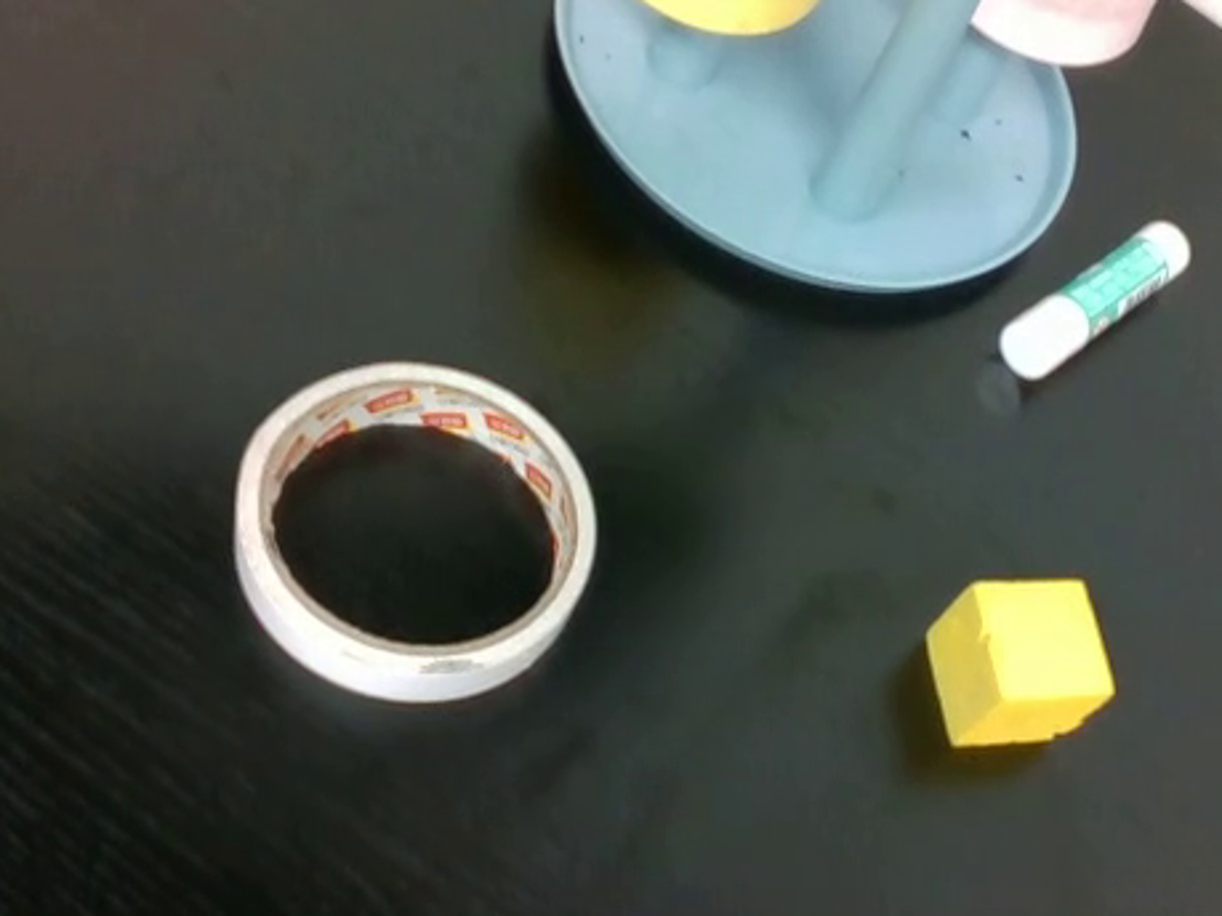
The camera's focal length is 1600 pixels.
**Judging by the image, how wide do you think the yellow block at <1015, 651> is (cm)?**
5cm

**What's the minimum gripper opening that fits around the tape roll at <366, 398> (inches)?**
4in

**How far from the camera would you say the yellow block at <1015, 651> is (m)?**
0.45m

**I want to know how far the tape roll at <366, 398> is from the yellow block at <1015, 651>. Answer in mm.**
195mm

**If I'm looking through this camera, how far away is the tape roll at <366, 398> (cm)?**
45cm

